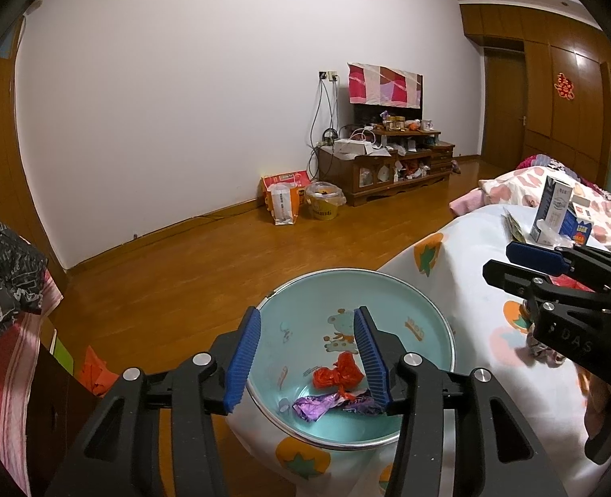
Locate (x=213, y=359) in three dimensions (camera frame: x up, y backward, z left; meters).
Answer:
(-0.038, -0.075, 0.032)

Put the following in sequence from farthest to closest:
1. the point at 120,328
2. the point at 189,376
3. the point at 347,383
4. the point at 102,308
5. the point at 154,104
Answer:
the point at 154,104 > the point at 102,308 > the point at 120,328 > the point at 347,383 > the point at 189,376

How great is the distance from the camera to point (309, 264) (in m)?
1.340

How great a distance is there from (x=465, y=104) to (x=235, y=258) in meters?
3.816

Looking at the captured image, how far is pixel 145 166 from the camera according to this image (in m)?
1.422

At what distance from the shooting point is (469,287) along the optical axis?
0.828 feet

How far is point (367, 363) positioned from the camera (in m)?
0.089

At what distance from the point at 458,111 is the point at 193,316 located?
12.840 feet

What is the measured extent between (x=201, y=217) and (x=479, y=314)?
1.907m

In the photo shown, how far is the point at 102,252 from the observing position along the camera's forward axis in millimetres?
1485

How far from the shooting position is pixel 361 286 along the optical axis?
0.328 metres

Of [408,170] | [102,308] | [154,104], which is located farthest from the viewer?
[408,170]

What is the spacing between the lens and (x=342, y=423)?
12.37 inches

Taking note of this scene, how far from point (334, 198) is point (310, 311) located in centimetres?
137.5

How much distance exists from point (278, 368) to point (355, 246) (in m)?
1.192

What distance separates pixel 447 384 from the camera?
0.064 meters

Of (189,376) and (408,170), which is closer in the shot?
(189,376)

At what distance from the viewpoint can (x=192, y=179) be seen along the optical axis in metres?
1.653

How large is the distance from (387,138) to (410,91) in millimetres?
762

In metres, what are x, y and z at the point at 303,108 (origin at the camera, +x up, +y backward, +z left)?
(1.131, -1.776, 0.020)

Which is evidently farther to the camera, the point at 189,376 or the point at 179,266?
the point at 179,266

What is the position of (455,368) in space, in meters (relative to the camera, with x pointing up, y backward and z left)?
(-0.123, -0.198, -0.155)

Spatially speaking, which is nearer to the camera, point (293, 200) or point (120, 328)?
point (120, 328)
